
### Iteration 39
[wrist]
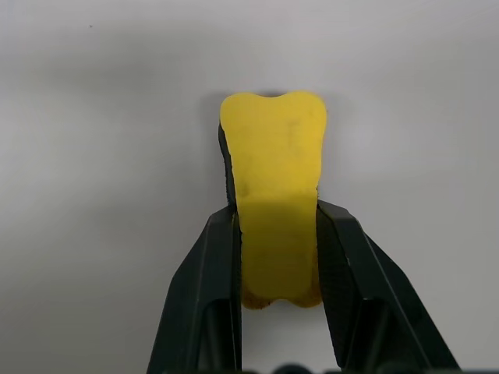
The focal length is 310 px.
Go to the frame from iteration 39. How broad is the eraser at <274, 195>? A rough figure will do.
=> 3 centimetres

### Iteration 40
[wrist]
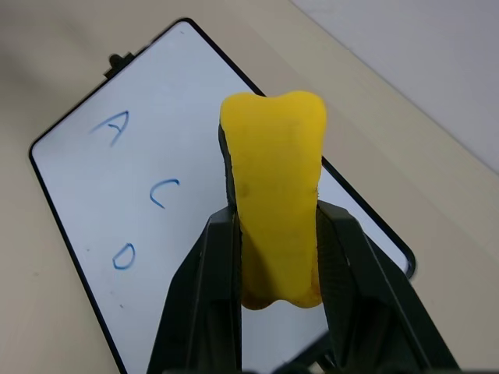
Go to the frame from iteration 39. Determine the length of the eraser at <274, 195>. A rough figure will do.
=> 6 centimetres
